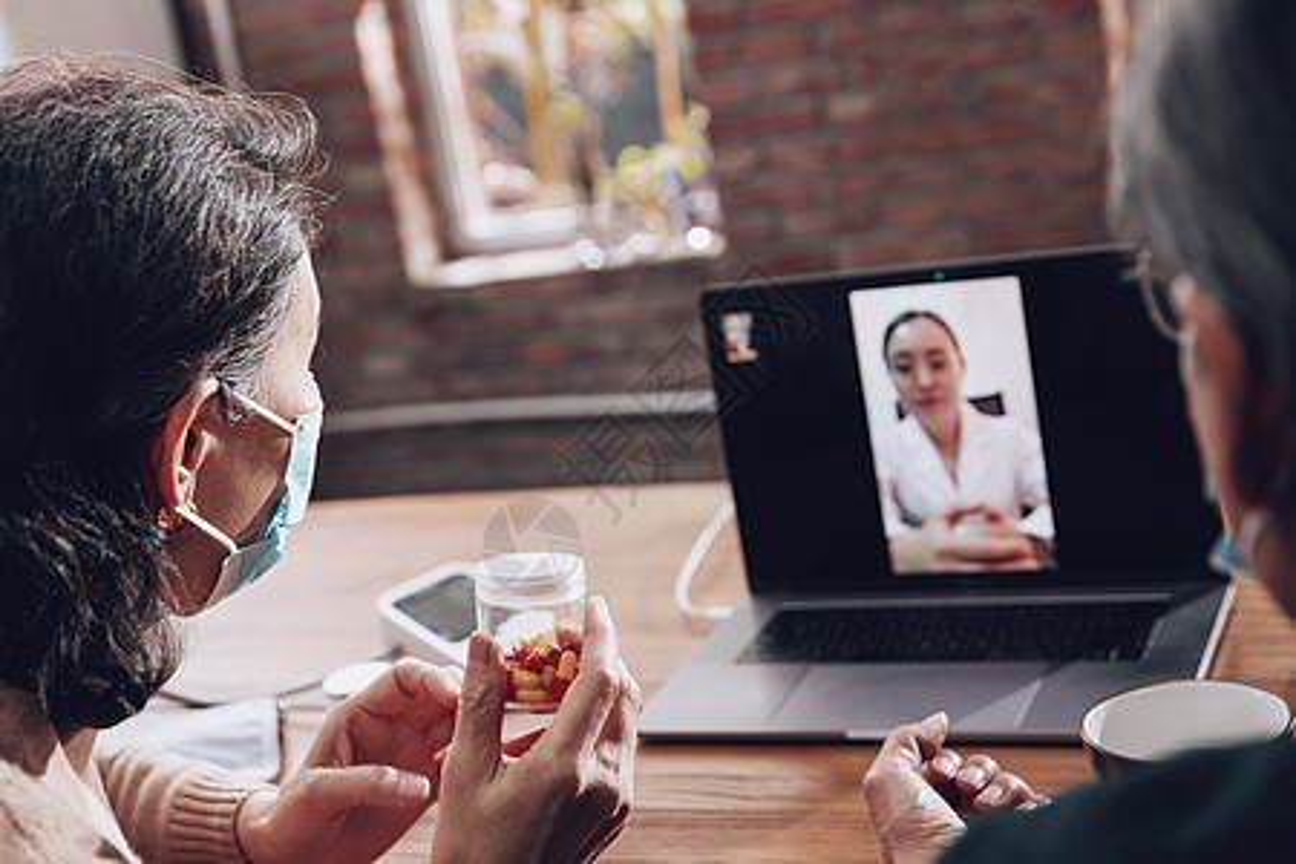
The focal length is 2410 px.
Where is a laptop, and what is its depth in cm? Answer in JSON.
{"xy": [865, 508], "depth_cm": 155.8}
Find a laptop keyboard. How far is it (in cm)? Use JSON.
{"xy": [957, 635], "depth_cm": 147.0}
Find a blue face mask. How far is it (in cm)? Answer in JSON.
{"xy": [280, 519], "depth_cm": 131.7}
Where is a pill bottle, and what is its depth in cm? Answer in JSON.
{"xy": [534, 623], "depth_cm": 129.9}
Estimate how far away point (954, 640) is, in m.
1.462
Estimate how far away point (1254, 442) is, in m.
0.933
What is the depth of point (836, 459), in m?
1.562
